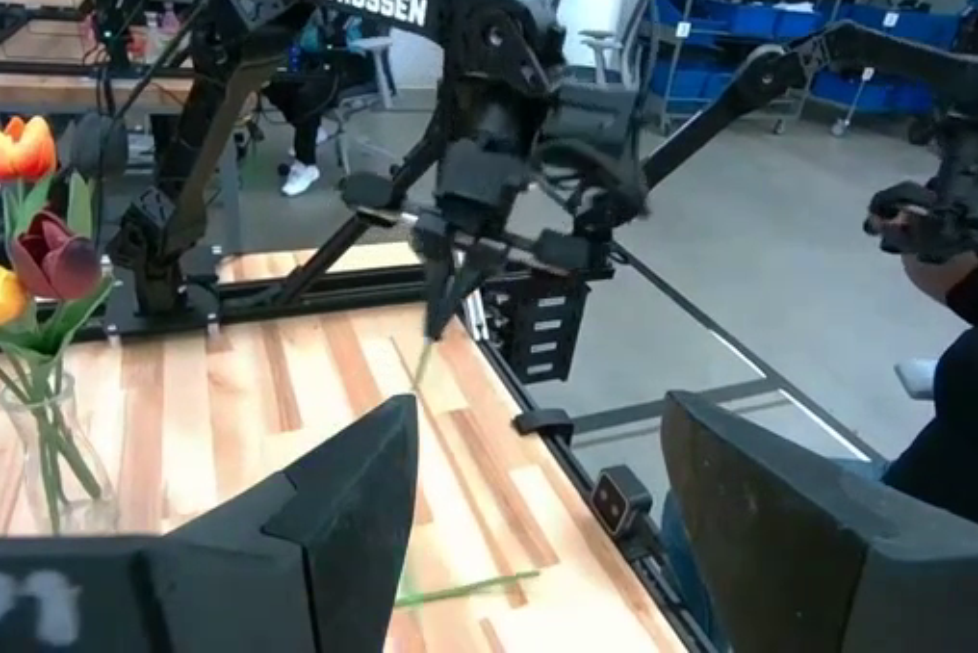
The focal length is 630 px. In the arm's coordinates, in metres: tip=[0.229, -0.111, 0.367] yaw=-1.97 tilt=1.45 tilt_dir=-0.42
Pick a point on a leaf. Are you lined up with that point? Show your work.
Leaf: pixel (81, 191)
Where the gripper would land if lowered straight down: below the picture
Offset right in the picture ≈ -0.276 m
Offset up in the picture ≈ 0.319 m
Picture right, in the arm's axes = (cos(yaw), sin(yaw)) = (cos(-1.97), sin(-1.97)) = (-0.389, -0.921)
Picture up, in the arm's axes = (-sin(yaw), cos(yaw)) = (0.921, -0.389)
Move = offset right · picture right + offset up · picture up = -0.276 · (-0.389, -0.921) + 0.319 · (0.921, -0.389) = (0.401, 0.130) m
Target = tip + move = (0.229, -0.111) + (0.401, 0.130) = (0.630, 0.019) m
Length of the move = √(0.401² + 0.130²) = 0.422 m
Lined up (within 0.02 m)? 0.422 ≥ 0.02, so no
